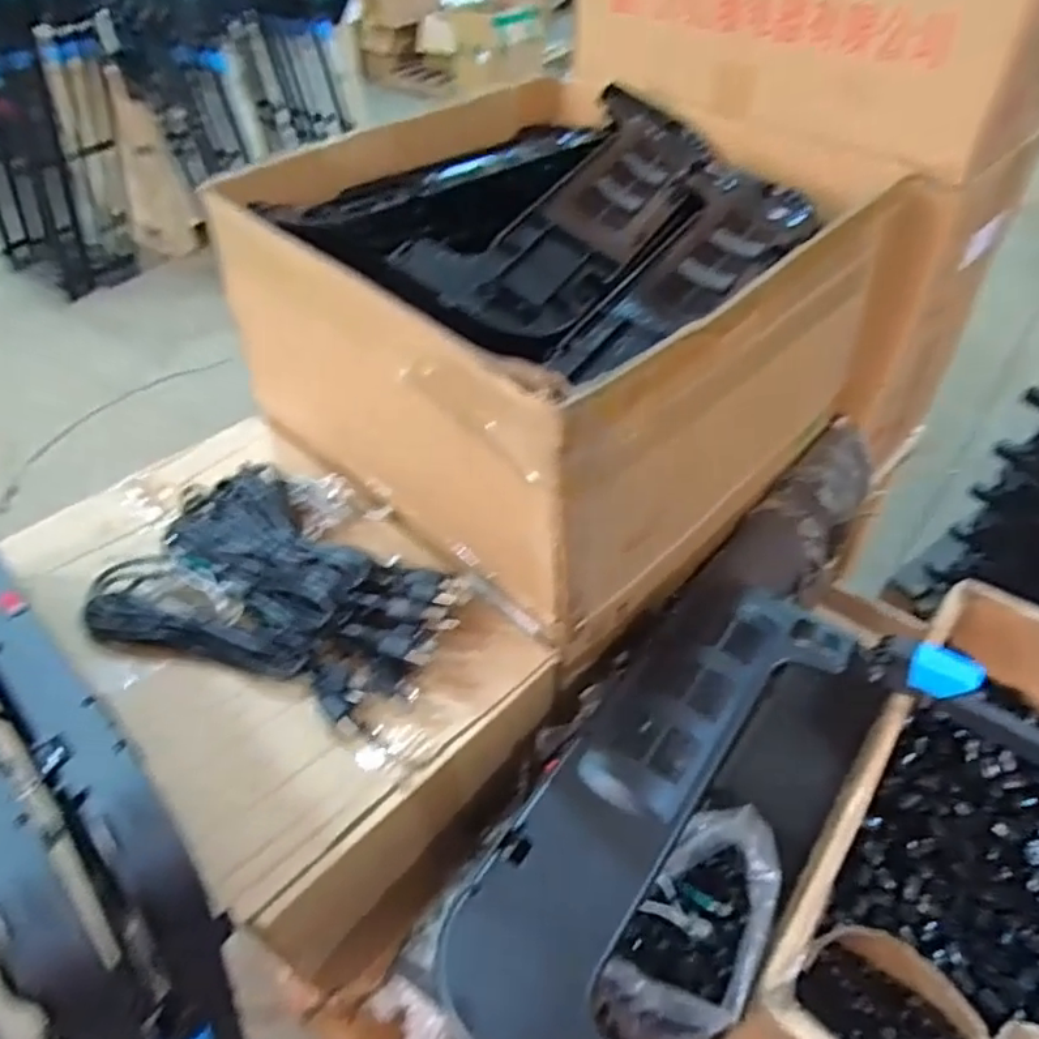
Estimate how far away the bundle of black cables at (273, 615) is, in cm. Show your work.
Opposite edges: (99, 573), (365, 733)
Physical size ≈ 30.9 cm
Size in pixels = √((365 − 99)² + (733 − 573)²) = 310 px
Focal length ≈ 750 px
Depth = focal length × physical size ÷ size in pixels = 750 × 30.9 ÷ 310 = 74.8 cm
